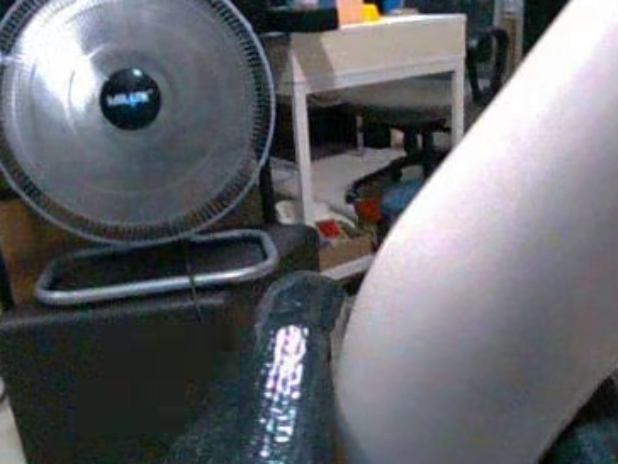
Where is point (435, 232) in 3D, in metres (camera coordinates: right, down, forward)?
(0.011, 0.000, 0.061)

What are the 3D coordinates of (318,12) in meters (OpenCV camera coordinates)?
(0.019, -0.400, 1.255)

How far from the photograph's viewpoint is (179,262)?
1127 mm

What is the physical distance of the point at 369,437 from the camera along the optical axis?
0.063 meters

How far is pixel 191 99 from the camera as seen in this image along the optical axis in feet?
3.397

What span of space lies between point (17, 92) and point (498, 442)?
3.470ft

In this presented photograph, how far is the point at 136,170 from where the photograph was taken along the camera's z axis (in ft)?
3.374

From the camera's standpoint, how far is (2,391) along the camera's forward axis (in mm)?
1295

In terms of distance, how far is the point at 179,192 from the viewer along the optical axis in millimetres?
1047

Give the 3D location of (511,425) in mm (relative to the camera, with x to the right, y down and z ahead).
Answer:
(18, 17, 59)

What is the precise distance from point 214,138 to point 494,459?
1014 mm

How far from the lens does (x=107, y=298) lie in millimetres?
1044

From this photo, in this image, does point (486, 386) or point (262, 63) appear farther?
point (262, 63)

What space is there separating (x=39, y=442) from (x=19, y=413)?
0.058 m

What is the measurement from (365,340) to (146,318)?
3.279ft

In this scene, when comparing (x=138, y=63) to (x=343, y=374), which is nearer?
(x=343, y=374)

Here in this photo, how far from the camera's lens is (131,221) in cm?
104.5

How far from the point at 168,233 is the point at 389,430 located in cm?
102.4

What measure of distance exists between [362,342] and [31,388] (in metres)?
1.084

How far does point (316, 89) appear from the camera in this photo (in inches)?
52.86

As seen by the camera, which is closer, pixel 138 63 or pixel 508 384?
pixel 508 384
